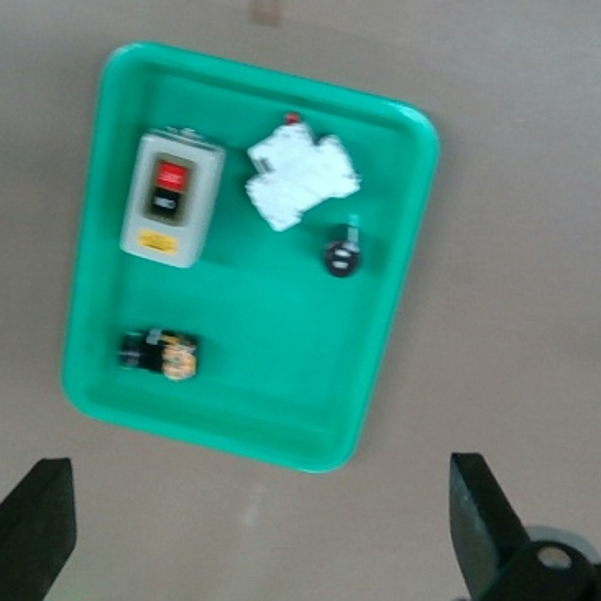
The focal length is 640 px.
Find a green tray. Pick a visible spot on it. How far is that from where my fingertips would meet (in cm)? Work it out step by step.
Where the fingertips would meet: at (265, 467), depth ~ 16.4 cm
Green tray: at (294, 335), depth ~ 56.0 cm
Forward = object depth - fingertip depth = 56.0 - 16.4 = 39.6 cm
Right of the fingertips ~ 0.1 cm
Down from the fingertips ~ 3.3 cm
Distance = sqrt(forward**2 + right**2 + down**2) = sqrt(39.6**2 + 0.1**2 + 3.3**2) = 39.7 cm
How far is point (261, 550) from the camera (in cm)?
62.5
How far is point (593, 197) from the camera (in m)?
0.505
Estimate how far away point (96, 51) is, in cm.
51.1
